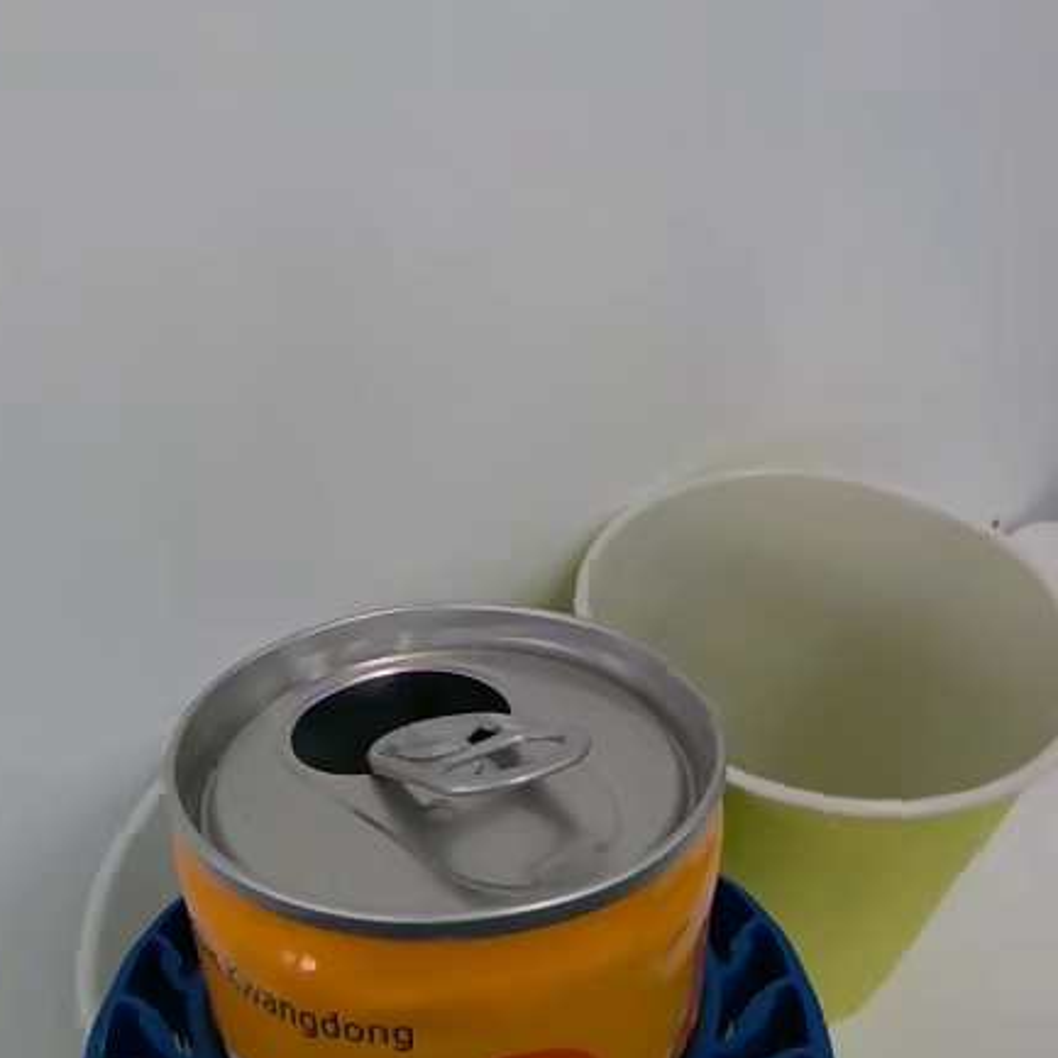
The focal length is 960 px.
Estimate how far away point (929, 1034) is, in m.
0.491
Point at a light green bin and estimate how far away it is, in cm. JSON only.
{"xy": [851, 729], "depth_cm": 51.0}
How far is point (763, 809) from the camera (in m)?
0.348
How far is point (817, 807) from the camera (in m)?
0.335
